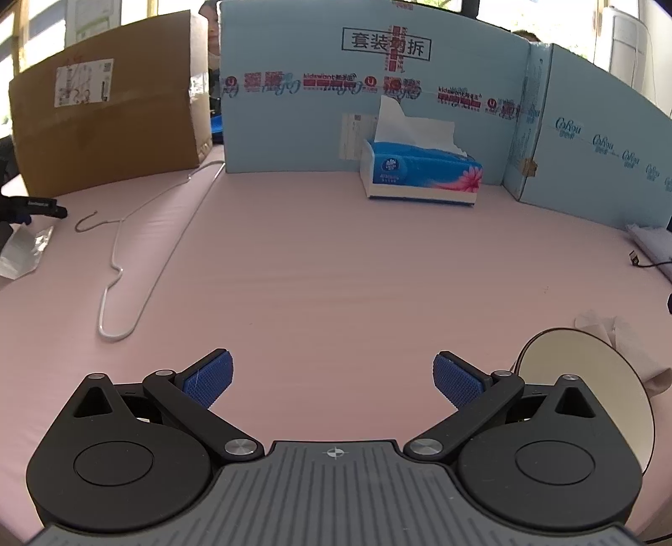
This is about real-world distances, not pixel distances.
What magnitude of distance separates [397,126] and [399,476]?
415 mm

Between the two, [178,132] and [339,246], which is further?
[178,132]

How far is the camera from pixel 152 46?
1.030ft

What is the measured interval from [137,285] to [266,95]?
12.10 inches

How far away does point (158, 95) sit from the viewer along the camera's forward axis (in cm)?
37.0

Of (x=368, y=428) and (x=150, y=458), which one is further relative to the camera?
(x=368, y=428)

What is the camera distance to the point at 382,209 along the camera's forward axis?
0.367 meters

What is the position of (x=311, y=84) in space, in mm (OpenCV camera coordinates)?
(-32, -275, 373)

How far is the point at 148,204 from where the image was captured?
1.202ft

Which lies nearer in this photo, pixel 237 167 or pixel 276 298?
pixel 276 298

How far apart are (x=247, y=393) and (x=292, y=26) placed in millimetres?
435

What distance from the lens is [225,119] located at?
391 mm

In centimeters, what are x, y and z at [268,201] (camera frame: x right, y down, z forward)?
(-8.1, -9.9, 37.0)

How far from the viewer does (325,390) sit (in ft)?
0.595

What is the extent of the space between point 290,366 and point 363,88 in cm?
38.3

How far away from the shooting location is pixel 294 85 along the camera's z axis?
37.2 centimetres

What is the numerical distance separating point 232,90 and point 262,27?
102mm

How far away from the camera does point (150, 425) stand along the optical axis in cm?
6.1

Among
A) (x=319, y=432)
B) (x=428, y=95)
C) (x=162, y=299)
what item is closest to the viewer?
(x=319, y=432)

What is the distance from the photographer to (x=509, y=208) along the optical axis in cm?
41.2

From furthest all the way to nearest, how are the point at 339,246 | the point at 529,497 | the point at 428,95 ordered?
the point at 428,95, the point at 339,246, the point at 529,497

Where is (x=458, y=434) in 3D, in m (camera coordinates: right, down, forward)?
(0.029, 0.035, 0.063)

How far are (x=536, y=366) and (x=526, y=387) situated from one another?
8.6 centimetres
